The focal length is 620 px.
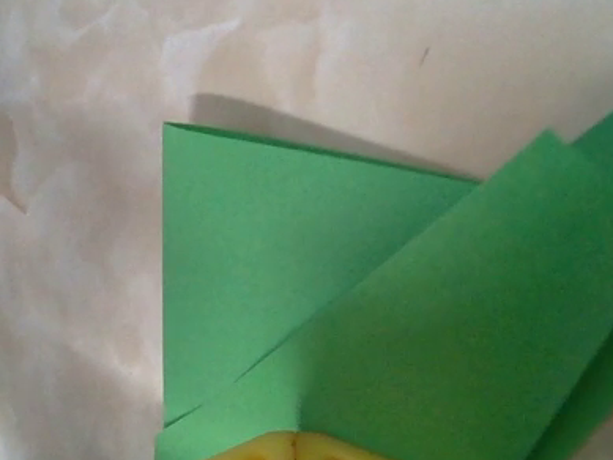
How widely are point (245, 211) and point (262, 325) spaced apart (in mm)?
17

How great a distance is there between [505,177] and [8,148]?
143mm

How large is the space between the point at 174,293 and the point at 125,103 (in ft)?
0.139

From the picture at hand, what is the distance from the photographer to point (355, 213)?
7.8cm

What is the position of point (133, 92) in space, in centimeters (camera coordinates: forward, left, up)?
(11.9, 3.3, 2.7)

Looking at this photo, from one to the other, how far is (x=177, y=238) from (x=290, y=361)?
0.091 ft

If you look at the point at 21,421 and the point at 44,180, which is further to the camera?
the point at 21,421

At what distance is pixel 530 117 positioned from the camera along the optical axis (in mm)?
66

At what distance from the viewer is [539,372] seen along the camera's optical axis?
65 mm

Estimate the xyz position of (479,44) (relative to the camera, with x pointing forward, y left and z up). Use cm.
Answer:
(6.9, -1.9, 2.1)

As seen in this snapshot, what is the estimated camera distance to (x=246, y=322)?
0.302ft

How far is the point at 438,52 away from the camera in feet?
0.239

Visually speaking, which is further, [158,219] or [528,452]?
[158,219]

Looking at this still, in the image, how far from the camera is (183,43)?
0.106m

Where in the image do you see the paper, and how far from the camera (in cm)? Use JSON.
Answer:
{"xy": [432, 304], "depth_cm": 7.0}

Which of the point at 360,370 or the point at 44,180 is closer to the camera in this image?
the point at 360,370

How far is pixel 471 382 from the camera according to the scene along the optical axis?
69 millimetres

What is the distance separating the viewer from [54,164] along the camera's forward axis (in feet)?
0.477
